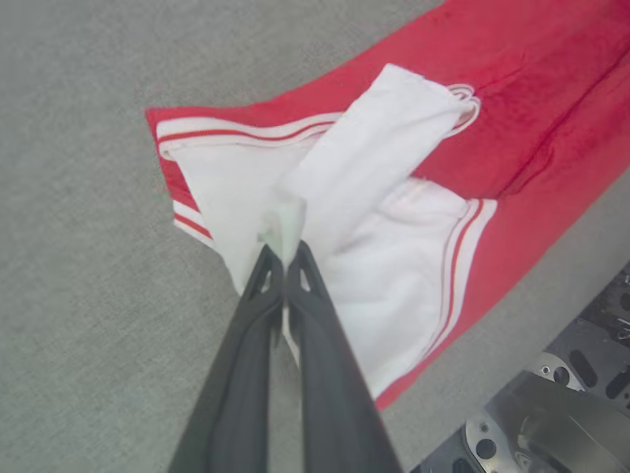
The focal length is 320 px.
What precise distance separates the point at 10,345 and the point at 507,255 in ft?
1.065

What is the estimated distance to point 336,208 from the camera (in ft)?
0.631

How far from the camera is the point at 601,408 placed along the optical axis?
34.6cm

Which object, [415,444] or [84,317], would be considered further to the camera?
[415,444]

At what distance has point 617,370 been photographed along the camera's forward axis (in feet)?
1.686

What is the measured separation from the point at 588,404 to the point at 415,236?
1.087ft

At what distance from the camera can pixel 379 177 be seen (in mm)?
197

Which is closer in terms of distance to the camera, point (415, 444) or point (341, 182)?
point (341, 182)

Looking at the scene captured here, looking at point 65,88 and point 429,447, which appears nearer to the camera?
point 65,88

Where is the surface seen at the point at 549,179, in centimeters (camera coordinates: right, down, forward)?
(16.7, -4.1, 23.1)

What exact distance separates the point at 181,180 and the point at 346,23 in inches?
6.29

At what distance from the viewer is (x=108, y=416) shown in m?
0.186

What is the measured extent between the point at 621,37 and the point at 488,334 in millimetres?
267

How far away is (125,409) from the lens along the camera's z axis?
187 mm

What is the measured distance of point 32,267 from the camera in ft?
0.606

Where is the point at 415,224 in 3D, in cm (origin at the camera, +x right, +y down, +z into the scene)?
(6.5, -0.8, 21.0)

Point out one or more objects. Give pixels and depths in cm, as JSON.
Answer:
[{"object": "red jersey", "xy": [536, 98], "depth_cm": 23.8}]

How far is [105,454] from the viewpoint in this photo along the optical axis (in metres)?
0.185
